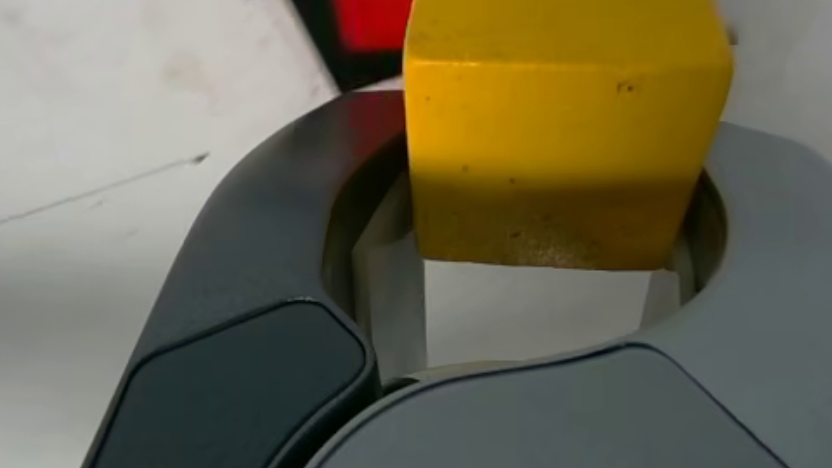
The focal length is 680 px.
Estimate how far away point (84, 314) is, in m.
0.274
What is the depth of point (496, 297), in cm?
26.3
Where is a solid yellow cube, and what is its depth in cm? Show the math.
Pixel: (569, 61)
Endpoints: (405, 90), (724, 94)
Size in the image = sqrt((724 - 405)^2 + (94 - 90)^2) = 319 px
Physical size: about 3.8 cm
Depth = focal length * physical size / size in the image = 680 * 3.8 / 319 = 8.1 cm
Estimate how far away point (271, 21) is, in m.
0.195
